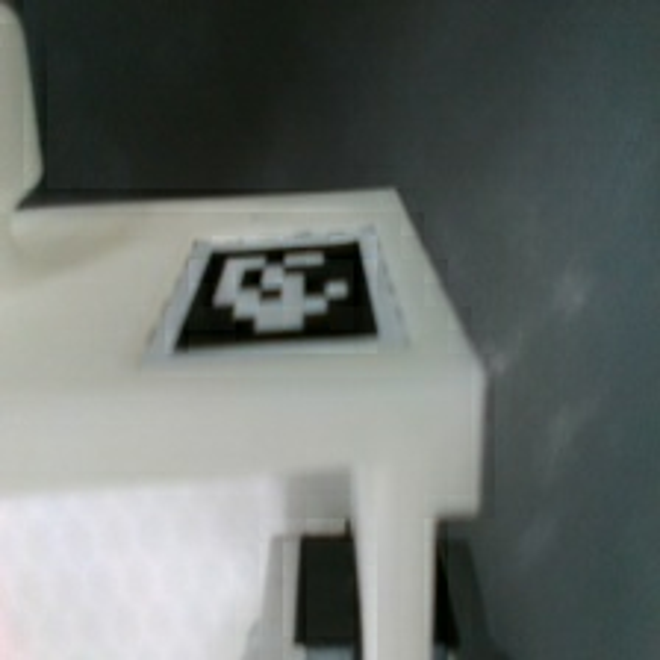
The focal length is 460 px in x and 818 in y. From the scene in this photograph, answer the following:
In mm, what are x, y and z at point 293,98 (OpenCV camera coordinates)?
(-12, -36, 131)

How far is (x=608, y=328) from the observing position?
6.03 inches

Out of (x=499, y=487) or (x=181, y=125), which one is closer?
(x=181, y=125)

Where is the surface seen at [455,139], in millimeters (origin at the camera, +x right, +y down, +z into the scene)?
(35, -31, 137)

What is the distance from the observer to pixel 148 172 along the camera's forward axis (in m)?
0.13

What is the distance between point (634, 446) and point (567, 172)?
6.5cm

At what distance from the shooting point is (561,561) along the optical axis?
0.17 metres

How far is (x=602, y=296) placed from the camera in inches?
5.93

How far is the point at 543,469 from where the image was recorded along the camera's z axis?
0.16 metres

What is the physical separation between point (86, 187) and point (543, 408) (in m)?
0.15

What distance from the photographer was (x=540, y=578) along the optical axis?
0.573ft

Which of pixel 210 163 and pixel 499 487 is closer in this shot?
pixel 210 163

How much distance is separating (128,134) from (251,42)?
0.124 feet

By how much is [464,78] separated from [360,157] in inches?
1.25

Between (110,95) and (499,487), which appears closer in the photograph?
(110,95)

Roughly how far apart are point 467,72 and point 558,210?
39mm

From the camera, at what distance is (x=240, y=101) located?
0.429 ft

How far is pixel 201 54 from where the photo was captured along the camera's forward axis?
5.01 inches

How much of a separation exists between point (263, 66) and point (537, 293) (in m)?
0.09

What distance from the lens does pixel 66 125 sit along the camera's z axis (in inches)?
5.09

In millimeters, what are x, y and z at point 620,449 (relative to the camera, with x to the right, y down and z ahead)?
(100, 25, 164)
